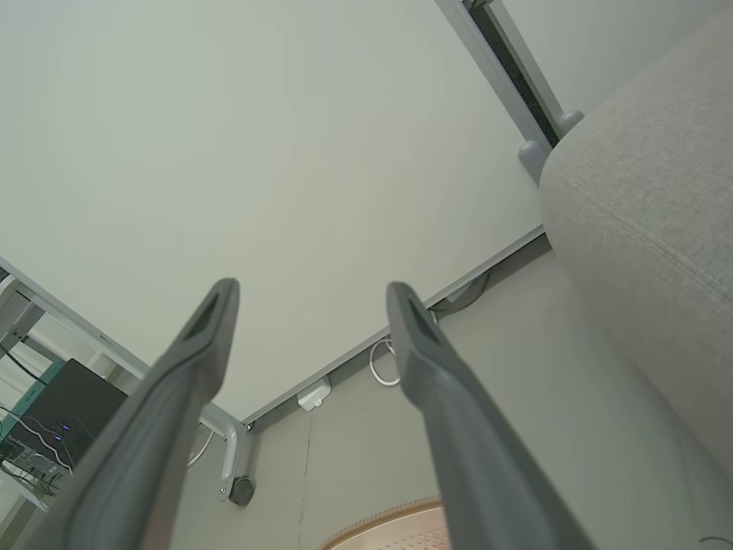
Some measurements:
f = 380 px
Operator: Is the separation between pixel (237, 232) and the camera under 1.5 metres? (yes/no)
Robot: Yes.
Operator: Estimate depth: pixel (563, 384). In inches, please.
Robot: Roughly 24.6 inches.
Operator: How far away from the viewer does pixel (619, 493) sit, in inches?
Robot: Roughly 19.1 inches.
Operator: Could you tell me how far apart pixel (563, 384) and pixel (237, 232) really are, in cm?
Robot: Roughly 63.4 centimetres.
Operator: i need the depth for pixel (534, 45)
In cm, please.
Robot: Roughly 63.2 centimetres.
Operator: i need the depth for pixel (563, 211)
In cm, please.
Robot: Roughly 41.1 centimetres.
